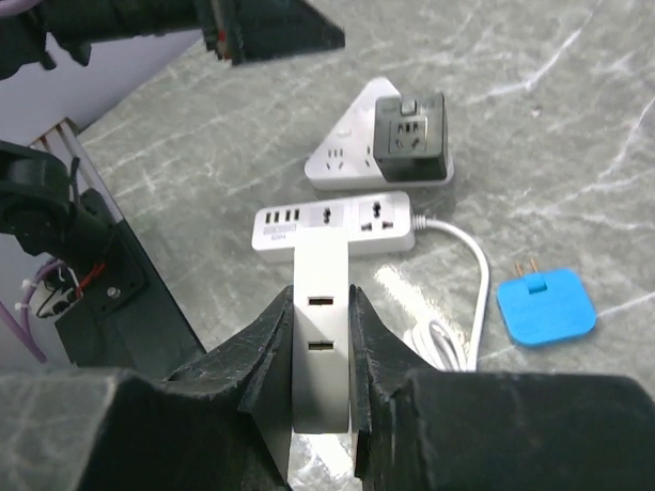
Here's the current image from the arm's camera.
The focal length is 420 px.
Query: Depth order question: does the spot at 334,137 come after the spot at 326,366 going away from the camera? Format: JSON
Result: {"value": true}
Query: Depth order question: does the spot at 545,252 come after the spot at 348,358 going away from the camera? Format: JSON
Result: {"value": true}
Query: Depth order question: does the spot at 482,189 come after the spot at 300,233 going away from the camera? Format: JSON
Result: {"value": true}
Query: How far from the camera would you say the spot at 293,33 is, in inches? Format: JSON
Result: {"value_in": 11.8}
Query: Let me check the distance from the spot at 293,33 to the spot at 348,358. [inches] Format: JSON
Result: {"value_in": 10.2}
